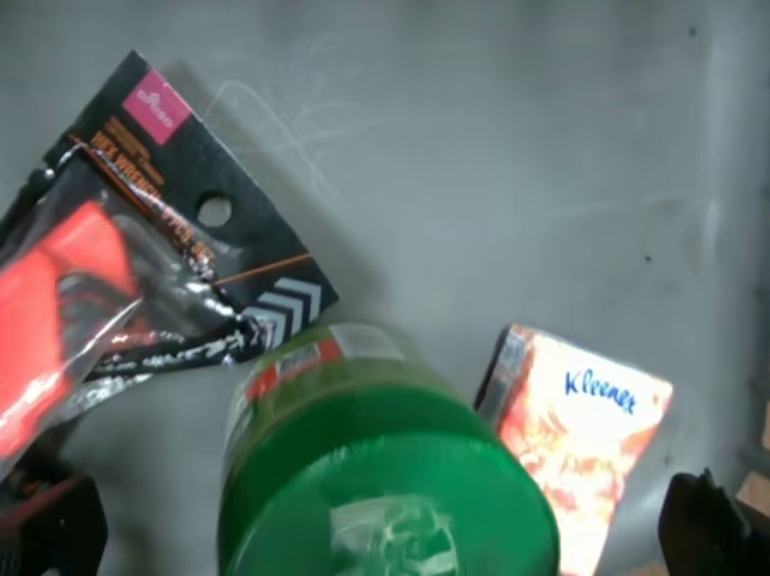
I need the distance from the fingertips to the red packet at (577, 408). 0.094 m
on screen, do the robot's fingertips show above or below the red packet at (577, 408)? below
